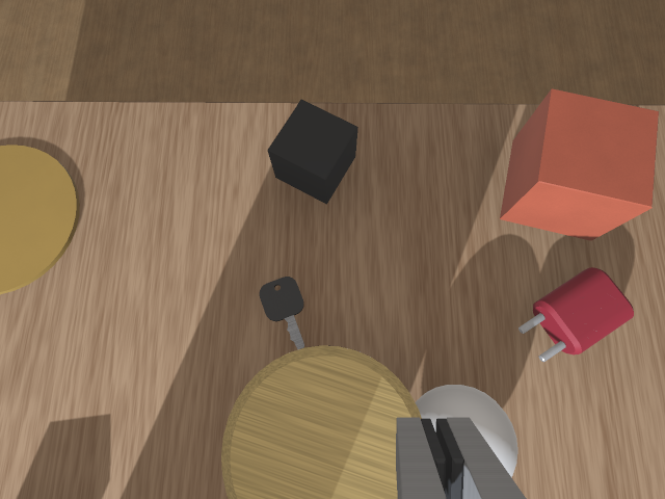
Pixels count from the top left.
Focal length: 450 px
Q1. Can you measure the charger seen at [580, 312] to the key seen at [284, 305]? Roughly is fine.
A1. Roughly 172 mm

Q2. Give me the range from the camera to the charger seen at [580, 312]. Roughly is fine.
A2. Roughly 256 mm

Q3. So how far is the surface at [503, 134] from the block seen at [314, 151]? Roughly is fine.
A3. Roughly 140 mm

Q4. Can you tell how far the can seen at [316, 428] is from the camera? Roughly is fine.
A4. Roughly 159 mm

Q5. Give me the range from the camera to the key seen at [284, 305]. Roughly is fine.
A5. Roughly 279 mm

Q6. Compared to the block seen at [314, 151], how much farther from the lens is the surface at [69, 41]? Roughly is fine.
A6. Roughly 979 mm

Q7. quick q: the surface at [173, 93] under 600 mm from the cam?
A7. Nope

